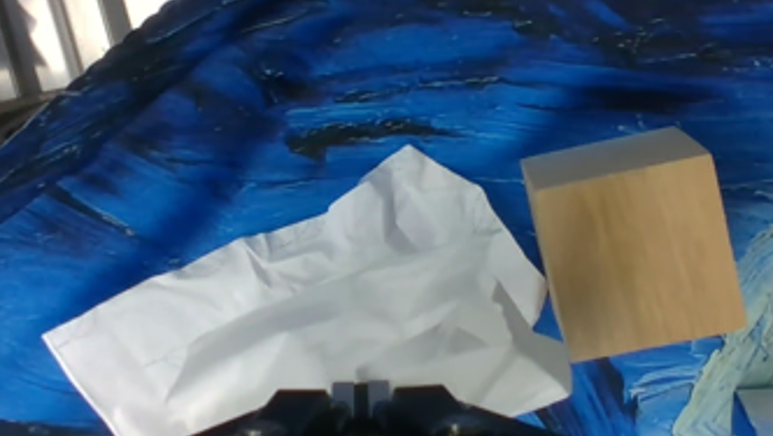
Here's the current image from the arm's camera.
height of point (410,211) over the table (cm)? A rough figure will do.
Point (410,211) is 0 centimetres above the table.

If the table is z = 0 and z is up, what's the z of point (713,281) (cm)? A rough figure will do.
Point (713,281) is 6 centimetres above the table.

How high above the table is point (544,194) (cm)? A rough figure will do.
Point (544,194) is 5 centimetres above the table.

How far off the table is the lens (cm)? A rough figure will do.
The lens's height over the table is 39 centimetres.

